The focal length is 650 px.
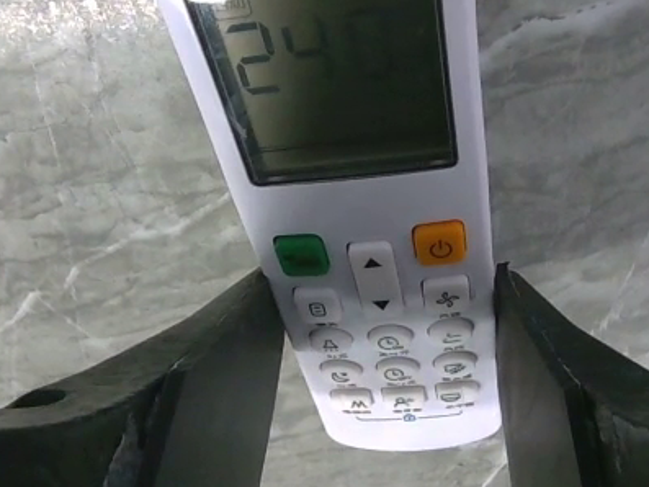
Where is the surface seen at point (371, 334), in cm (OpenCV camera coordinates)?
(1.1, 2.0, 14.1)

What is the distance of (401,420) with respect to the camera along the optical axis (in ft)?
0.530

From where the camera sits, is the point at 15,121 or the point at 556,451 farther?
the point at 15,121

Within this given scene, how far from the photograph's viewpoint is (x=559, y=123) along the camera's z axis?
12.6cm

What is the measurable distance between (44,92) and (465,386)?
0.109 meters

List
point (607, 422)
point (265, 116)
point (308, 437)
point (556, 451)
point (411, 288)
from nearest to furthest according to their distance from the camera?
point (607, 422) < point (556, 451) < point (265, 116) < point (411, 288) < point (308, 437)

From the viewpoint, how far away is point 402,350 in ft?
0.472

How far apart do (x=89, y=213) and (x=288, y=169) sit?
2.30 inches

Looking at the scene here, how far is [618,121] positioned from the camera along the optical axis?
12.4 cm

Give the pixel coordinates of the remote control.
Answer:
(324, 92)

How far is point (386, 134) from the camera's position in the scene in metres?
0.107

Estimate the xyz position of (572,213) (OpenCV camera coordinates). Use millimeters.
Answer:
(57, -7, 142)

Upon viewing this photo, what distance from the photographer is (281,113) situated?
0.106m

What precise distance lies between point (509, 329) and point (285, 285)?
0.046 meters

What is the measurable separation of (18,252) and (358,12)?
4.19 inches

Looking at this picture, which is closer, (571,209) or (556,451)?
(556,451)

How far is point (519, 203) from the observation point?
14.1 cm

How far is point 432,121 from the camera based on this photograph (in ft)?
0.341
